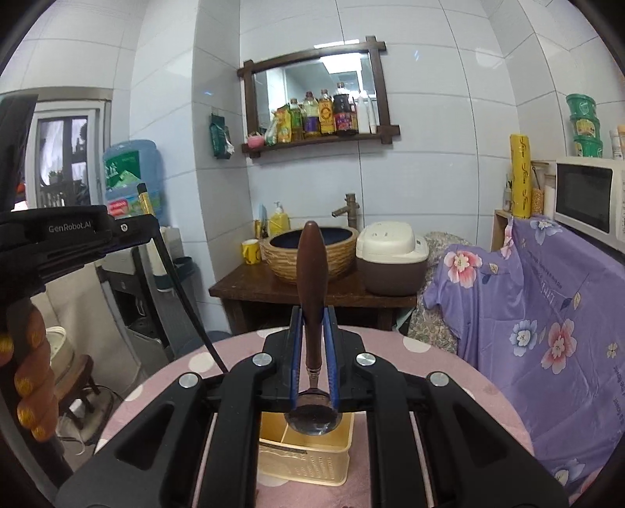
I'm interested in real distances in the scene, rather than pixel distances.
### Quick check: how far is the point at column 349, row 339 from the point at column 163, row 70? Roughly is fine.
Approximately 130 centimeters.

### how far the point at column 354, row 183 from the point at column 129, row 231
Roughly is fine.
Approximately 107 centimeters.

### how much behind the point at column 249, row 293 is the point at column 354, row 183
Roughly is fine.
Approximately 23 centimeters.

### Quick one: depth of the point at column 163, row 70? Roughly is fine.
Approximately 72 centimeters.

### Need depth of the point at column 255, row 367 from the camera. Roughly is fine.
Approximately 7 centimeters.

### Distance from the point at column 249, row 293 to the point at column 120, row 233? Roughly is fine.
Approximately 78 centimeters.

